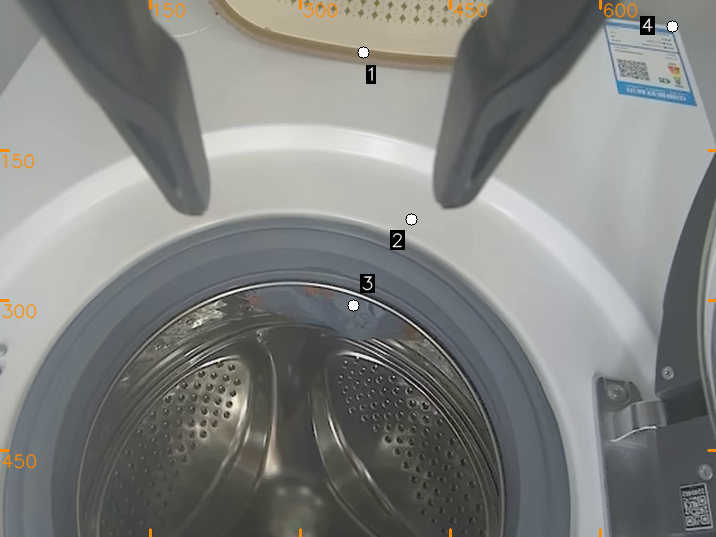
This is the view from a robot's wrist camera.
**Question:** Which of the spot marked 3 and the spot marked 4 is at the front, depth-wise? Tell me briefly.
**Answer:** The spot marked 3 is closer to the camera.

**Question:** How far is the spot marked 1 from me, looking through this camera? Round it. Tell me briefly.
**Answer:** Roughly 48 cm.

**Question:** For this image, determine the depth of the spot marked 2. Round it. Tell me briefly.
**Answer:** Somewhere near 42 cm.

